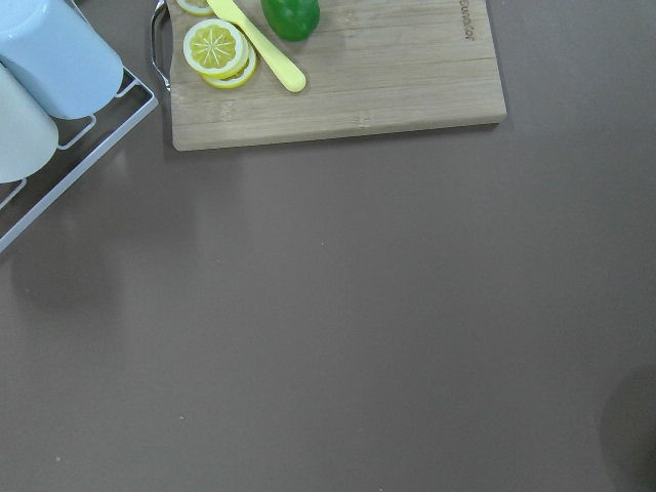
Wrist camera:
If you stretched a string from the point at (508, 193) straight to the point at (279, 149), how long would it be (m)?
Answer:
Approximately 0.231 m
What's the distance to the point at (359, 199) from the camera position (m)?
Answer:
Approximately 0.465 m
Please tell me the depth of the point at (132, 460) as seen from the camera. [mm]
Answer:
Approximately 414 mm
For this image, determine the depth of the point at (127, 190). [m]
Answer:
Approximately 0.458 m
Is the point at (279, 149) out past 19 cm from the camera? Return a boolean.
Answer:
True
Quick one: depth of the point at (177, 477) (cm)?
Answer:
Approximately 41.3 cm
